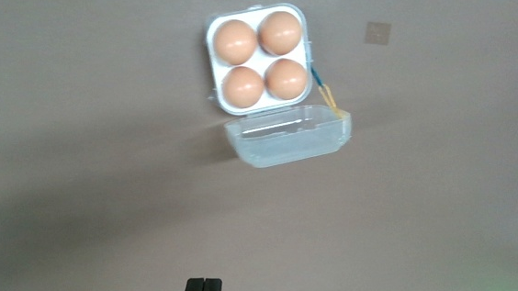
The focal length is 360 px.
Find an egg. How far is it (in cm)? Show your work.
Position in the image: (280, 31)
Edge pixels: (280, 11), (280, 54)
Apparent span = 54 - 11 = 43 px
Actual span ≈ 4.1 cm
Depth = focal length * actual span / apparent span = 360 * 4.1 / 43 = 34.3 cm
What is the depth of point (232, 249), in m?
0.46
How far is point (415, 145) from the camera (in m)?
0.45
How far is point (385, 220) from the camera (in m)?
0.48
